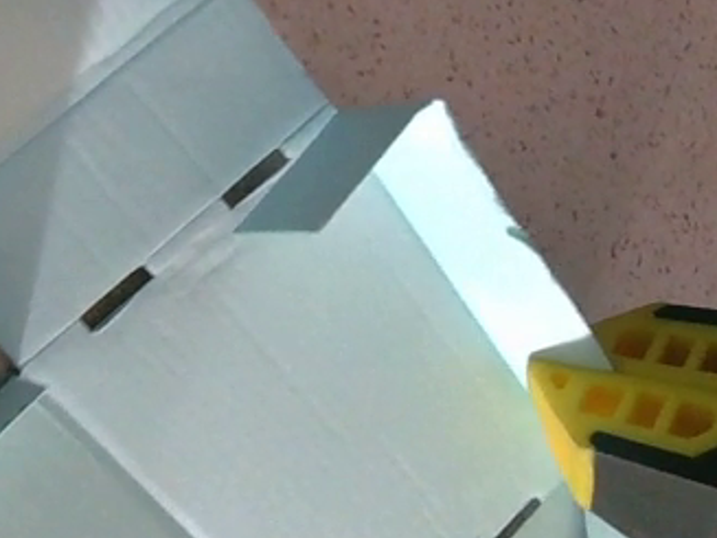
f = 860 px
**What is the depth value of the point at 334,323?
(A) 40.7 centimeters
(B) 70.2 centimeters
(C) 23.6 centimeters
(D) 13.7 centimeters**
(C)

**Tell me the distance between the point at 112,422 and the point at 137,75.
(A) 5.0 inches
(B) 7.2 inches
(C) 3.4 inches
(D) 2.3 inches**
(C)

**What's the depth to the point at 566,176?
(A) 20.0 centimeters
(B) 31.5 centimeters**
(B)

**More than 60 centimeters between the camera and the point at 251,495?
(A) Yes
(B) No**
(B)

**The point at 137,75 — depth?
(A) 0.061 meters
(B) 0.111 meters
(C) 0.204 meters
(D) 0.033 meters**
(C)

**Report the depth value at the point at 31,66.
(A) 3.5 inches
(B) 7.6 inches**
(B)

